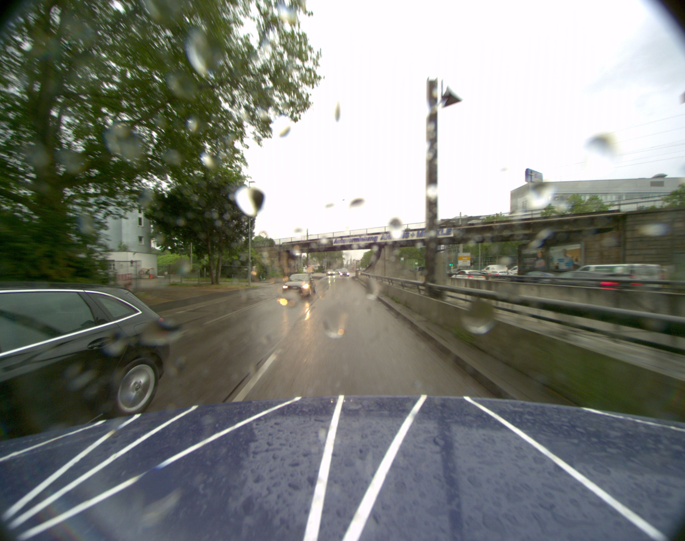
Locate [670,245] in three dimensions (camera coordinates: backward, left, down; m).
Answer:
(-19.33, -25.79, -1.96)

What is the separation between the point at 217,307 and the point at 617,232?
3181 cm

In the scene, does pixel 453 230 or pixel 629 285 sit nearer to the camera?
pixel 629 285

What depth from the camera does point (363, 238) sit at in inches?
1392

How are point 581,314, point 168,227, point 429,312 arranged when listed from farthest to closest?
point 168,227 > point 581,314 > point 429,312

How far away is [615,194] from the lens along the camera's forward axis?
72.1 metres

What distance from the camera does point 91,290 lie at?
9367mm

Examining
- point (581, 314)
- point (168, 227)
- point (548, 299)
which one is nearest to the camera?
point (581, 314)

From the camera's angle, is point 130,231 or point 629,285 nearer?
point 629,285

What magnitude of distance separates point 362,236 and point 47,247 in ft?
99.0

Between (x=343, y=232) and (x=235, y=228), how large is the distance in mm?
17880

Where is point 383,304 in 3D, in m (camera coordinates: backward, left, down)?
(-10.81, -1.80, 1.51)

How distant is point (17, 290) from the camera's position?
322 inches

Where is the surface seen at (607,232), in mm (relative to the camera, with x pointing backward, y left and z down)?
(-22936, -24645, -3549)

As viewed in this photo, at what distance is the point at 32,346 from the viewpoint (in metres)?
1.99

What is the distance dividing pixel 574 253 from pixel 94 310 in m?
33.6

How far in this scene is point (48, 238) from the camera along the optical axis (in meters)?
10.7

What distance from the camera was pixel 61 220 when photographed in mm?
9572

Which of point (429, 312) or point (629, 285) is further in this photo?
point (629, 285)

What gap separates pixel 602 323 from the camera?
9.52 metres

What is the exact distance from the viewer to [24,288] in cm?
823

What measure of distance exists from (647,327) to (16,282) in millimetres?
21260

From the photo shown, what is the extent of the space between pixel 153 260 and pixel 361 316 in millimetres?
42069
